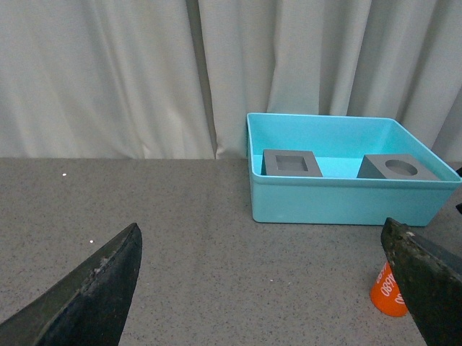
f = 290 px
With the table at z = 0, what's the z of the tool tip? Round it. ~26 centimetres
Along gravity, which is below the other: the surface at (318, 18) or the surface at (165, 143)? The surface at (165, 143)
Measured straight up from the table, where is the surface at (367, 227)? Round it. ~0 centimetres
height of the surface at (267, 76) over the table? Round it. ~18 centimetres
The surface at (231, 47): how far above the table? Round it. ~24 centimetres
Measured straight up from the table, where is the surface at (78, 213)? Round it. ~0 centimetres
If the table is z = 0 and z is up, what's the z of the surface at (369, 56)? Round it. ~22 centimetres
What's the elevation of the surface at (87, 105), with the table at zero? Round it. ~12 centimetres
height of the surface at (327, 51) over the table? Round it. ~23 centimetres
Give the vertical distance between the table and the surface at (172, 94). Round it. ~15 centimetres
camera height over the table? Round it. ~33 centimetres
